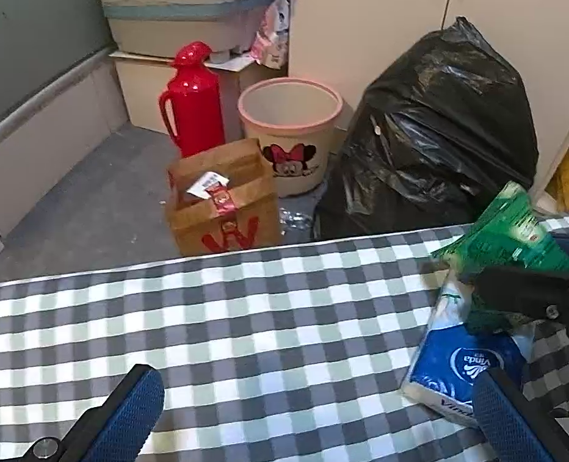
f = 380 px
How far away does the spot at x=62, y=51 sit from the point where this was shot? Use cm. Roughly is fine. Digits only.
86
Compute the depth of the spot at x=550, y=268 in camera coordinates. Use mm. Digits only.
129
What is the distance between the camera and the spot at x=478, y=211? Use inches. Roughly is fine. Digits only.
27
